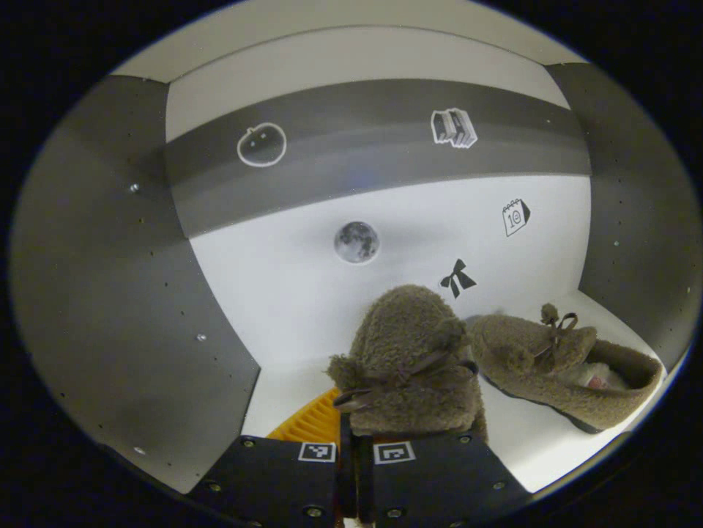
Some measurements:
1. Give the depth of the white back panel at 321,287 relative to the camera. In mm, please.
approx. 230 millimetres
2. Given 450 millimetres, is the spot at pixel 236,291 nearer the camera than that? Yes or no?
yes
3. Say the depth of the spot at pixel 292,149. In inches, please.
approx. 6.8 inches
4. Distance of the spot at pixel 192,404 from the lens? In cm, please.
approx. 12.7 centimetres
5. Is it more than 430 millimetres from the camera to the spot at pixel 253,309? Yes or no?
no
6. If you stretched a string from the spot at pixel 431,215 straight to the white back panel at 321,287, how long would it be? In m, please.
approx. 0.133 metres
